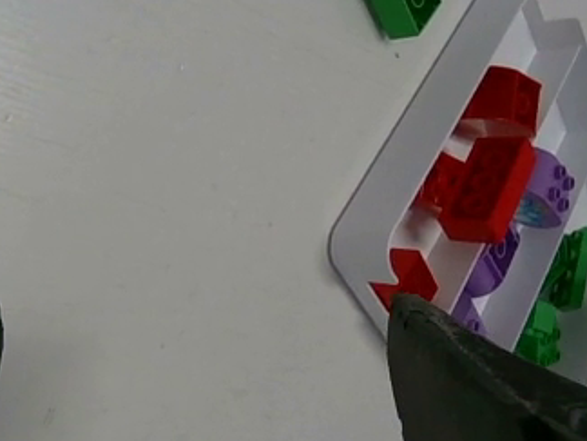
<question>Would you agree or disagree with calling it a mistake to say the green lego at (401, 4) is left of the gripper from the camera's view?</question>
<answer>Agree</answer>
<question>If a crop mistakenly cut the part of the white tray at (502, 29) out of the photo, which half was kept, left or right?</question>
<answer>Left</answer>
